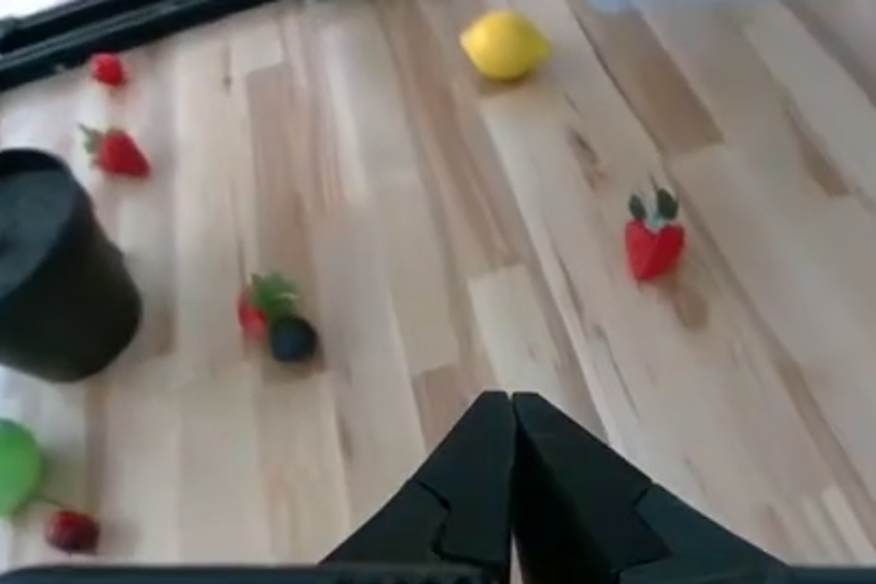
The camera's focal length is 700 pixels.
<question>If a laser pointer held at the strawberry at (652, 243) put its dot on the lemon, in which direction across the image was it shining, right or left?</question>
<answer>left</answer>
<question>If the lemon had been mistakenly moved to exactly where the strawberry at (652, 243) is, which way would it need to go back in the image, left or right?</question>
<answer>left</answer>
<question>If this picture were rotated 90 degrees clockwise, which of the lemon or the strawberry at (652, 243) would be further left?</question>
<answer>the strawberry</answer>
<question>Turn the image a quarter turn counterclockwise. Which of the lemon or the strawberry at (652, 243) would then be further left?</question>
<answer>the lemon</answer>
